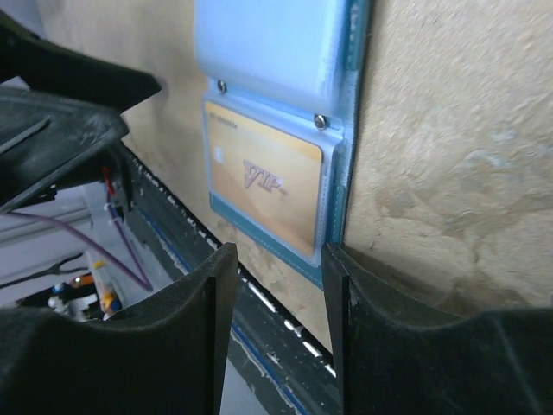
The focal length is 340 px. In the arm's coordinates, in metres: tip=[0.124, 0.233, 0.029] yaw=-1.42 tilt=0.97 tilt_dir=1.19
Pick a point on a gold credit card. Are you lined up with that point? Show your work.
Gold credit card: at (265, 170)
Where the gripper would land, going straight down: (300, 239)
Gap right in the picture ≈ -0.023 m
Gap up in the picture ≈ 0.027 m
Picture right, in the arm's axes = (cos(yaw), sin(yaw)) = (cos(-1.42), sin(-1.42)) = (0.150, -0.989)
Picture up, in the arm's axes = (-sin(yaw), cos(yaw)) = (0.989, 0.150)
Move = gap right · picture right + gap up · picture up = -0.023 · (0.150, -0.989) + 0.027 · (0.989, 0.150) = (0.023, 0.027) m
Goal = tip + move = (0.124, 0.233) + (0.023, 0.027) = (0.147, 0.260) m
Distance to move = √(0.023² + 0.027²) = 0.035 m
Lined up (within 0.02 m)? 0.035 ≥ 0.02, so no
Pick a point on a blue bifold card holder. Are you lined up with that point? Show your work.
Blue bifold card holder: at (281, 62)
Where the gripper would land, going straight down: (300, 239)
Gap right in the picture ≈ -0.007 m
Gap up in the picture ≈ 0.074 m
Picture right, in the arm's axes = (cos(yaw), sin(yaw)) = (cos(-1.42), sin(-1.42)) = (0.150, -0.989)
Picture up, in the arm's axes = (-sin(yaw), cos(yaw)) = (0.989, 0.150)
Move = gap right · picture right + gap up · picture up = -0.007 · (0.150, -0.989) + 0.074 · (0.989, 0.150) = (0.072, 0.018) m
Goal = tip + move = (0.124, 0.233) + (0.072, 0.018) = (0.196, 0.251) m
Distance to move = √(0.072² + 0.018²) = 0.074 m
Lined up (within 0.02 m)? 0.074 ≥ 0.02, so no
